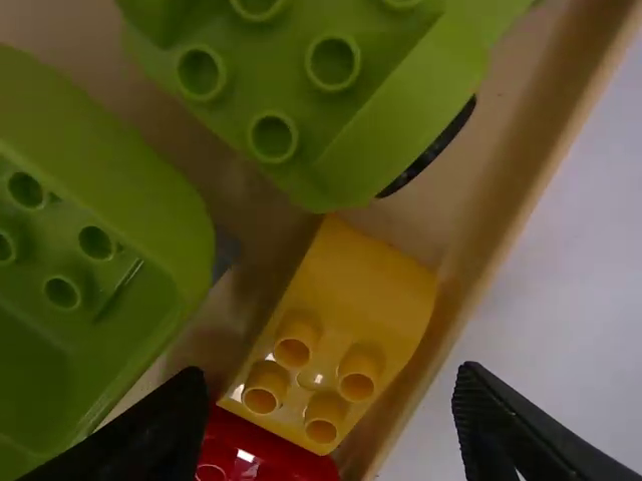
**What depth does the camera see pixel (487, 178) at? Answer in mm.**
91 mm

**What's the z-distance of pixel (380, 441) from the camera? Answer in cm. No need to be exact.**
11 cm

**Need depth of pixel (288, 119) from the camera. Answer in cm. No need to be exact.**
7 cm

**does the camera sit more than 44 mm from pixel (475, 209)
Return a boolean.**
True

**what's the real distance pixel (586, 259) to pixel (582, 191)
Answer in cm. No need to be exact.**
2 cm

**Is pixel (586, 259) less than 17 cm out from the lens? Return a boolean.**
True

